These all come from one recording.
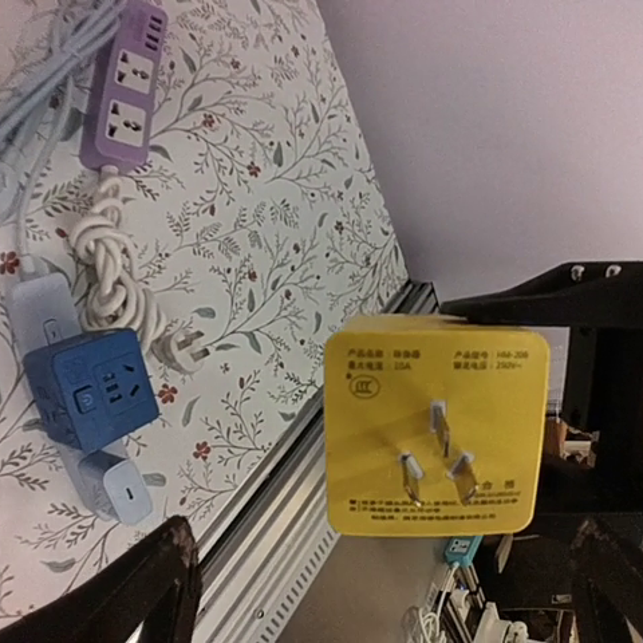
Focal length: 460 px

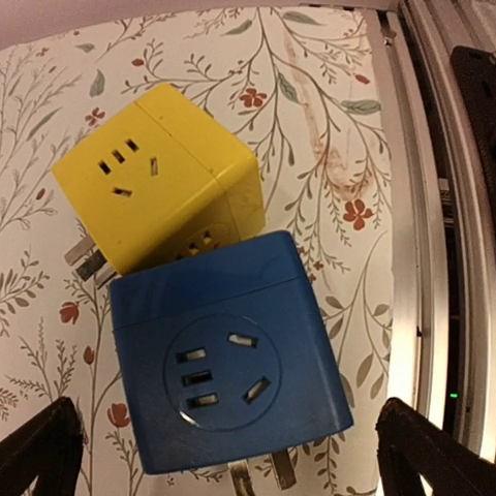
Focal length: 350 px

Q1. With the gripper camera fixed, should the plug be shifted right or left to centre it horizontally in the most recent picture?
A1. Right

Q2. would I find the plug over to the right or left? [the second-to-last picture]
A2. Left

